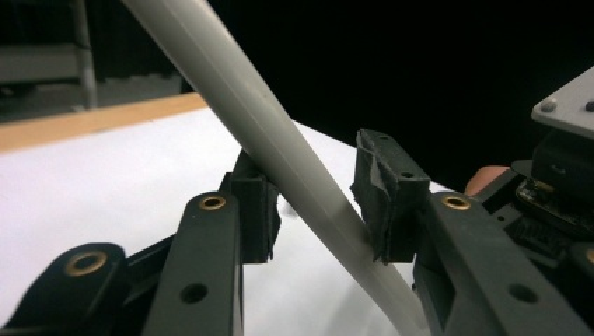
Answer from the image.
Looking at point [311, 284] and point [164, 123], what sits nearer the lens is point [311, 284].
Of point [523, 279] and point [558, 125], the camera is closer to point [523, 279].
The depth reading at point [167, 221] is 266 millimetres.
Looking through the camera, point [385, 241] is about 88 millimetres away.
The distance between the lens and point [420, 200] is 83 millimetres.
